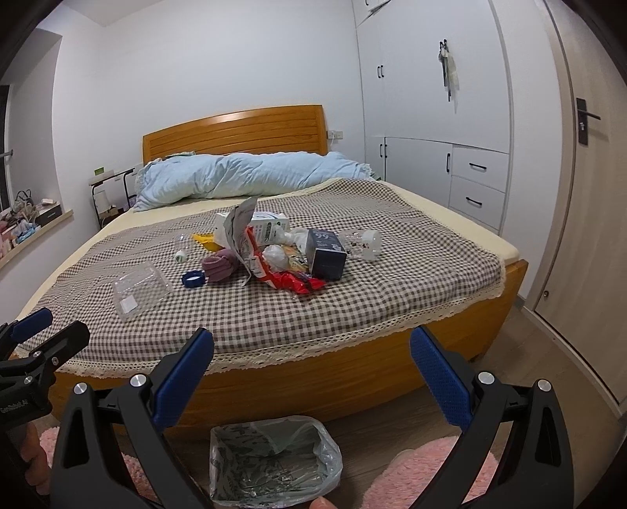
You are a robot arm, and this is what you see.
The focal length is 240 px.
Of the two, the lined bin at (x=274, y=458) and the point at (x=192, y=248), which is closest to the camera? Answer: the lined bin at (x=274, y=458)
the depth at the point at (x=171, y=195)? Answer: 125.0 cm
How much distance separates the camera from the point at (x=332, y=184)? Answer: 111.0 cm
The point at (x=323, y=172) closer than 50 cm to the lens? True or false? Answer: false
I want to know how far the point at (x=240, y=258) is from the camera. Answer: 42.5 cm
Is the point at (x=358, y=223) in excess of 100 cm from the lens? True or false? Answer: false
